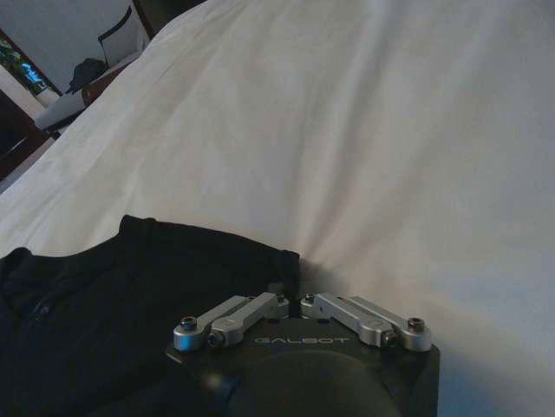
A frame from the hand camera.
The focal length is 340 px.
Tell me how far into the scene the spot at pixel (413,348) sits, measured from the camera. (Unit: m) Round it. 0.12 m
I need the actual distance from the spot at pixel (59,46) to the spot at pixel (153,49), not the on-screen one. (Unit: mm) 3243 mm
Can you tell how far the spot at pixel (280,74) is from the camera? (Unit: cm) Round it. 38 cm
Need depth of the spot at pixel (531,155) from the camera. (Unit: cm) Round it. 17 cm
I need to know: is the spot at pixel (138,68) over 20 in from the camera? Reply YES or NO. YES
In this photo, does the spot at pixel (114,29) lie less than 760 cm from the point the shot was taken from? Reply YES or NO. YES
